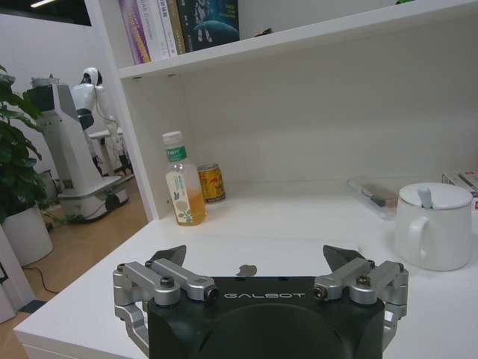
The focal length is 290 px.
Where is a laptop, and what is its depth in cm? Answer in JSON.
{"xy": [246, 270], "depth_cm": 43.8}
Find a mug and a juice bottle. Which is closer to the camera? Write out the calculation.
Mug: pixel (433, 225), depth ≈ 36.8 cm
Juice bottle: pixel (183, 191), depth ≈ 61.5 cm
Depths: 36.8 < 61.5
Closer: mug
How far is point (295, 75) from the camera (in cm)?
70.2
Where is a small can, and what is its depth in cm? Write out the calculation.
Position in the image: (210, 183)
Edge pixels: (208, 164), (215, 200)
Apparent size = √((215 − 208)² + (200 − 164)²) = 37 px
True size ≈ 9.2 cm
Distance = focal length × true size / apparent size = 290 × 9.2 / 37 = 72.1 cm
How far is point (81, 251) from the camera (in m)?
2.266
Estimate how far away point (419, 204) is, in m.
0.376
